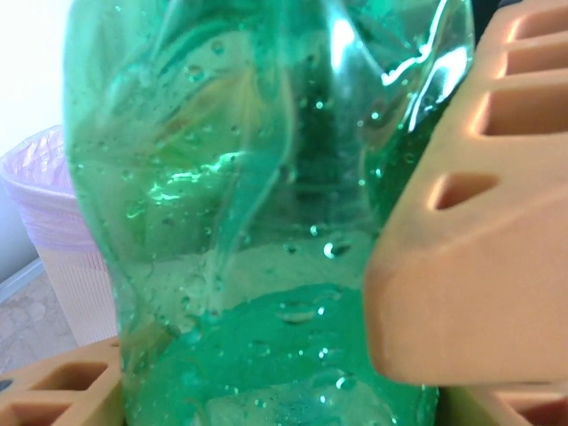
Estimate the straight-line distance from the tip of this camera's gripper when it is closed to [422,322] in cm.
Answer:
6.8

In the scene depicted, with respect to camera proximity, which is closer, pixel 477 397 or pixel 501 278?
pixel 501 278

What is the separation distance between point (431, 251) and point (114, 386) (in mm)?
60

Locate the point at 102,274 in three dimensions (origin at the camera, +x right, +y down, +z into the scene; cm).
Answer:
(-20.0, 7.2, 38.6)

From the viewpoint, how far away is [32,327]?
534 millimetres

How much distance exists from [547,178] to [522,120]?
1.7 centimetres

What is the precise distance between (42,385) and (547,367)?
0.08m

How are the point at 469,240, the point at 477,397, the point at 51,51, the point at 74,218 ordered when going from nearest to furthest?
the point at 469,240
the point at 477,397
the point at 74,218
the point at 51,51

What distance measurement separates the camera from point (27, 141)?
397mm

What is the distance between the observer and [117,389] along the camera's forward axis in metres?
0.06

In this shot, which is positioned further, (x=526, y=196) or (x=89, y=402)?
(x=89, y=402)

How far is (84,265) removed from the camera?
0.38m

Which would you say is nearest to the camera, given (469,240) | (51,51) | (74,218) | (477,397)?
(469,240)

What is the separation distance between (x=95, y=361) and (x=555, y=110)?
0.289 ft

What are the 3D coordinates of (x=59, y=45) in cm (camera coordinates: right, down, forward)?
(-42.4, -31.8, 65.8)

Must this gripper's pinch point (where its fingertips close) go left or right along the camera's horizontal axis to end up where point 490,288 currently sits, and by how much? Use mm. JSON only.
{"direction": "right", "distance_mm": 17}

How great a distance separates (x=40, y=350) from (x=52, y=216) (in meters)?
0.29

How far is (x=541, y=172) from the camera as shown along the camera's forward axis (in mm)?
30

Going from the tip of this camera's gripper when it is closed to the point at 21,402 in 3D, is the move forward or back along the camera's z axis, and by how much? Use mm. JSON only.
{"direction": "back", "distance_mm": 36}

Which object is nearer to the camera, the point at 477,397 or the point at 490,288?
the point at 490,288

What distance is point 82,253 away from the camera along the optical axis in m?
0.37

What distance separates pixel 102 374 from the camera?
0.07 metres

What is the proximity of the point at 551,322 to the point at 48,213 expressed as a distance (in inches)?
15.83

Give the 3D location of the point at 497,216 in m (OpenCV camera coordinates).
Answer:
(0.018, 0.001, 0.028)

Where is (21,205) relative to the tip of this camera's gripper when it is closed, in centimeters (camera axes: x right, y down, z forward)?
(-26.3, -4.0, 25.3)

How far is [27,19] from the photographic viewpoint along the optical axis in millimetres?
588

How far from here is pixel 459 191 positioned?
35 mm
